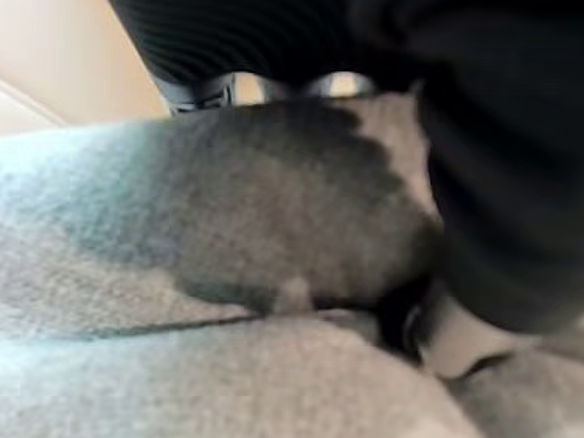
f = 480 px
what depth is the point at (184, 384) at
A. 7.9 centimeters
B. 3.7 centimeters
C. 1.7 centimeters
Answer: A
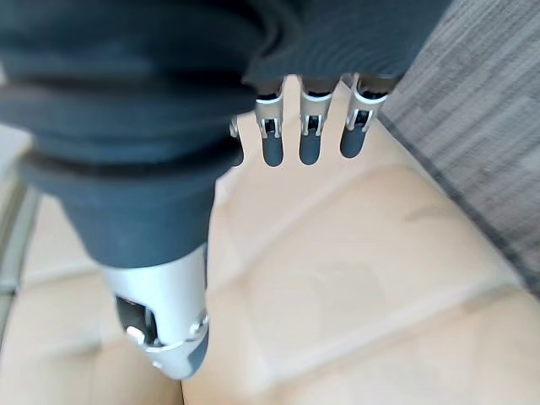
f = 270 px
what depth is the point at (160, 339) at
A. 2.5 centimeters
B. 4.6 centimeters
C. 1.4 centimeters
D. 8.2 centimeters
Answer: D
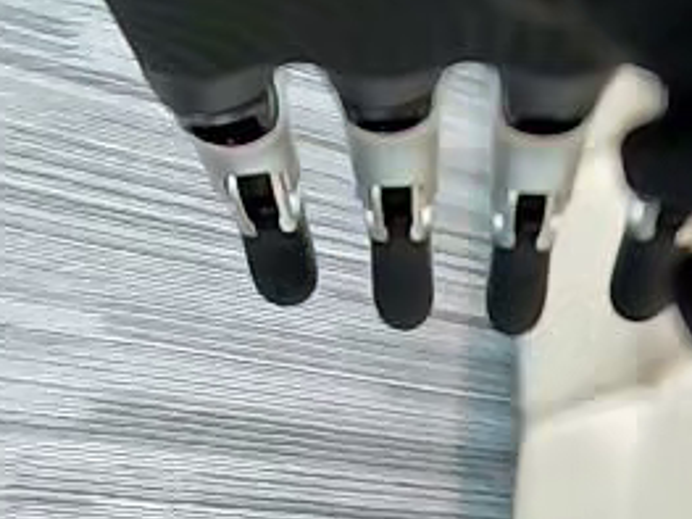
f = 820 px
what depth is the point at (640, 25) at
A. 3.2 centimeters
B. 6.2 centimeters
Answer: B
